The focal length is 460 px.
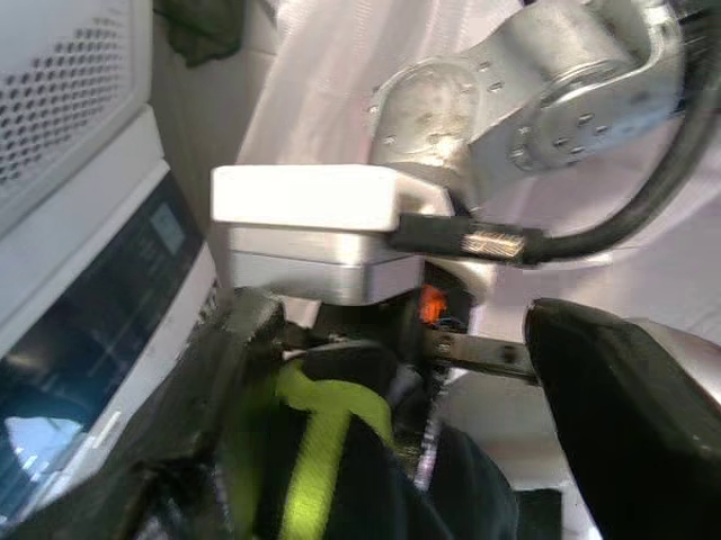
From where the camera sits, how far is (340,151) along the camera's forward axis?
1.230 ft

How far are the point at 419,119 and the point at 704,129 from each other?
92 mm

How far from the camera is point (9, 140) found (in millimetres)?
208

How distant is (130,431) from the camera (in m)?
0.06

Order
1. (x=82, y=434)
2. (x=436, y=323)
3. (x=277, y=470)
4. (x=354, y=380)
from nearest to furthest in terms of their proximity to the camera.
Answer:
1. (x=277, y=470)
2. (x=354, y=380)
3. (x=436, y=323)
4. (x=82, y=434)

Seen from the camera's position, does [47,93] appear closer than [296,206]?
No

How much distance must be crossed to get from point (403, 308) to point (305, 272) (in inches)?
1.83

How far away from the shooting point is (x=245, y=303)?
8.2 cm

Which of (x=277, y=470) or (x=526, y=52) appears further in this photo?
(x=526, y=52)

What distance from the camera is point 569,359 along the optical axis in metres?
0.08

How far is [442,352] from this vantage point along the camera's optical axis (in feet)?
0.47

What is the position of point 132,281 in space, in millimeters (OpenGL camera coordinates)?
(-172, -11, -337)

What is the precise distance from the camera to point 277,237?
0.10 m

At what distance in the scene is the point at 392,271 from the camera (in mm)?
106

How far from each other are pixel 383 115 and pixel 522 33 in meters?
0.06

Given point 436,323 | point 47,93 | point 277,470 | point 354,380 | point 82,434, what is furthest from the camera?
point 82,434

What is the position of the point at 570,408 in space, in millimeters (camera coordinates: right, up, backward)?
(38, -26, -84)

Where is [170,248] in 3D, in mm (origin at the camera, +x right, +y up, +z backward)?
(-159, 16, -374)

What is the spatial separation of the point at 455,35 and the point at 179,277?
284mm

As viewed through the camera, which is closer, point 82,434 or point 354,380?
point 354,380

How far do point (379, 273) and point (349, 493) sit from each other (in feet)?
0.14

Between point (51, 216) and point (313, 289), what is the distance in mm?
236

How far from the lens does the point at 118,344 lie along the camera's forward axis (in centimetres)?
32.9
